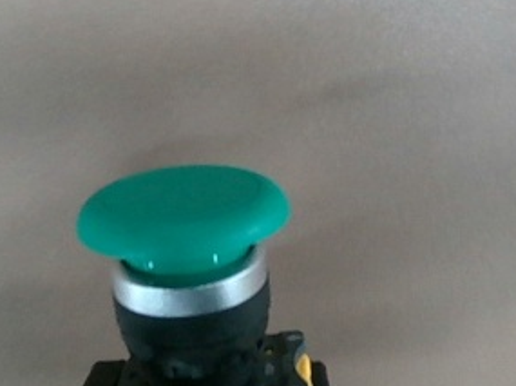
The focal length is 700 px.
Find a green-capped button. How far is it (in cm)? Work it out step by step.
Pixel: (183, 225)
Edges: (78, 225), (283, 225)
Apparent span = 283 − 78 = 205 px
Real span ≈ 3.8 cm
Distance = focal length × real span / apparent span = 700 × 3.8 / 205 = 13.0 cm
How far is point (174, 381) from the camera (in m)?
0.128
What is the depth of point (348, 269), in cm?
19.5
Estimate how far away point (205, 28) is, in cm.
18.2
